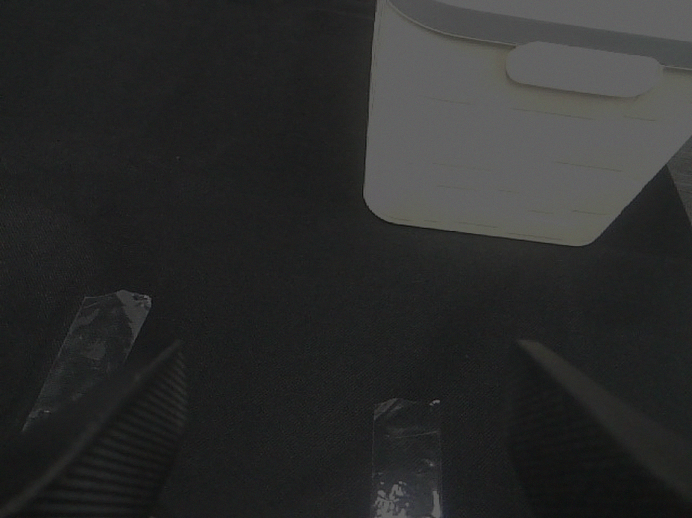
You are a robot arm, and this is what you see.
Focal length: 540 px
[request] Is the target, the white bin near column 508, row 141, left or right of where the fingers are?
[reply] Right
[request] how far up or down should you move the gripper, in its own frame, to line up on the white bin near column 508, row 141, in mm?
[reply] Up by 3 millimetres
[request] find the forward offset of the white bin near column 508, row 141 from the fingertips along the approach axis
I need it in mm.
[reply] About 272 millimetres
